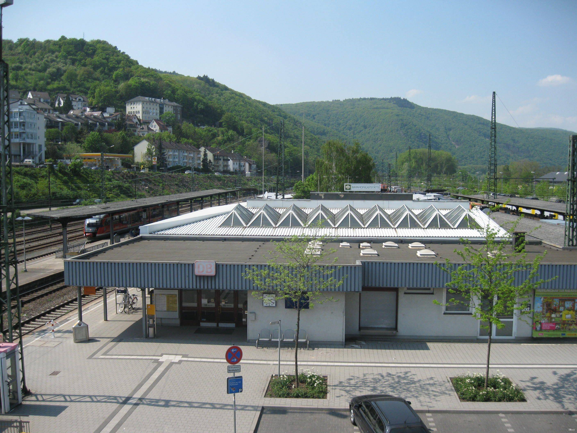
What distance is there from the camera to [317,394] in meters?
11.4

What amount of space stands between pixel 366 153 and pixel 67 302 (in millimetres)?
61470

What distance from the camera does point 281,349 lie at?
582 inches

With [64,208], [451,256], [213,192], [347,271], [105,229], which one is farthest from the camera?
[213,192]

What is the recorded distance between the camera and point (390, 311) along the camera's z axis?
52.0ft

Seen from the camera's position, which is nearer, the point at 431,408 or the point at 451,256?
the point at 431,408

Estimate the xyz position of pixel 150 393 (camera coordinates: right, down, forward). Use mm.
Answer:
(-3863, 4973, 11586)

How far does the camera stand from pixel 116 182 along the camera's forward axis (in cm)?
6919

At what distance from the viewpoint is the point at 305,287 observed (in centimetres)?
1250

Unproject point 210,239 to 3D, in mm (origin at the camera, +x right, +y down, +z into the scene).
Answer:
(-4153, 1246, 21922)

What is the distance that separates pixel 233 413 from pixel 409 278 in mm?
8159

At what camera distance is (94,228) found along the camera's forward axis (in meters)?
33.2

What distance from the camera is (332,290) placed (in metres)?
14.2

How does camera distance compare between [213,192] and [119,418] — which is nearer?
[119,418]

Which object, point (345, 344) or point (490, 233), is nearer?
point (490, 233)

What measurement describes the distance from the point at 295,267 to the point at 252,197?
35362 millimetres

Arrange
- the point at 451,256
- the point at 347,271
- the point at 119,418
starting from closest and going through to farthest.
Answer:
the point at 119,418 → the point at 347,271 → the point at 451,256

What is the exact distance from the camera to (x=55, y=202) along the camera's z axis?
53.1m

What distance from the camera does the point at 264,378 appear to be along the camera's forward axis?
1247 centimetres

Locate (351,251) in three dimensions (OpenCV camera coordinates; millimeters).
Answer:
(2843, 1562, 18562)

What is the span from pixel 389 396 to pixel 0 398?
9861 millimetres

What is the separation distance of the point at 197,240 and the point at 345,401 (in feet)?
42.2

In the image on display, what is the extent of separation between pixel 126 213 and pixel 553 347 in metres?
30.4
